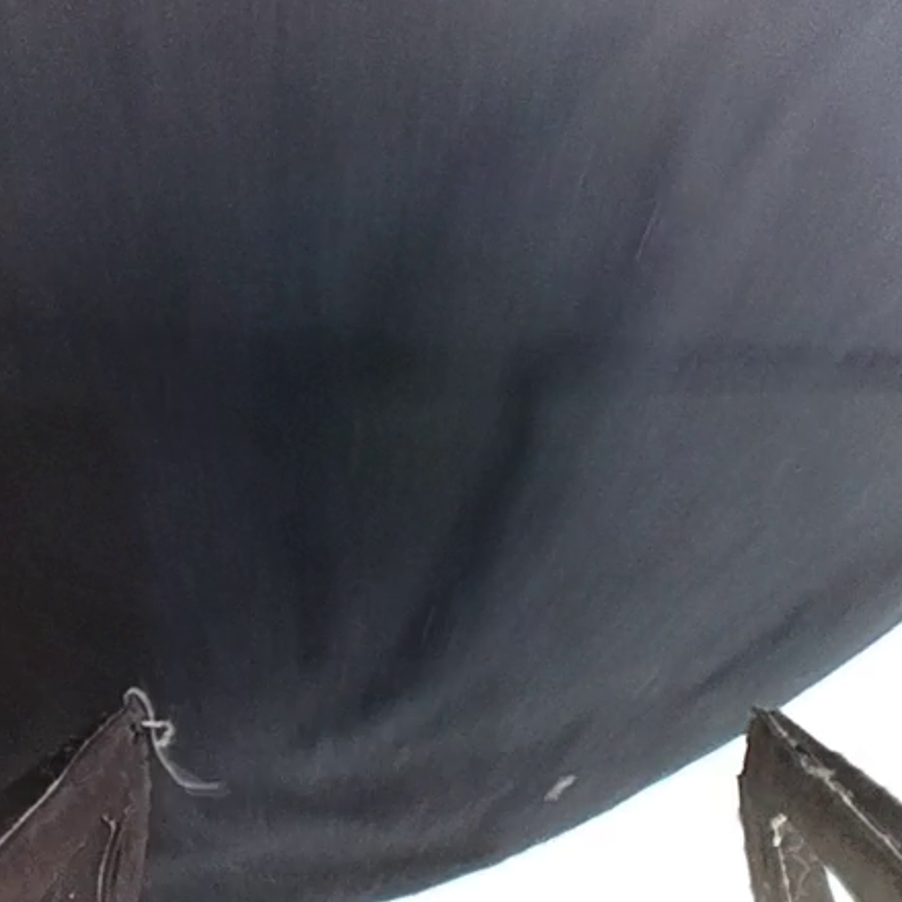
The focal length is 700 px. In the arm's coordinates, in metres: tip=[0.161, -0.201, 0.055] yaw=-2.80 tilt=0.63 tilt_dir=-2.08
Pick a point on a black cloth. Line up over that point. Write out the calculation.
Black cloth: at (451, 354)
Going straight down, the gripper lands at: (332, 652)
Gap right in the picture ≈ 0.028 m
Gap up in the picture ≈ 0.060 m
Picture right, in the arm's axes = (cos(yaw), sin(yaw)) = (cos(-2.80), sin(-2.80)) = (-0.942, -0.335)
Picture up, in the arm's axes = (-sin(yaw), cos(yaw)) = (0.335, -0.942)
Move = gap right · picture right + gap up · picture up = 0.028 · (-0.942, -0.335) + 0.060 · (0.335, -0.942) = (-0.006, -0.066) m
Target = tip + move = (0.161, -0.201) + (-0.006, -0.066) = (0.155, -0.267) m
Length of the move = √((-0.006)² + (-0.066)²) = 0.066 m
Already lined up (within 0.02 m)? 0.066 ≥ 0.02, so no
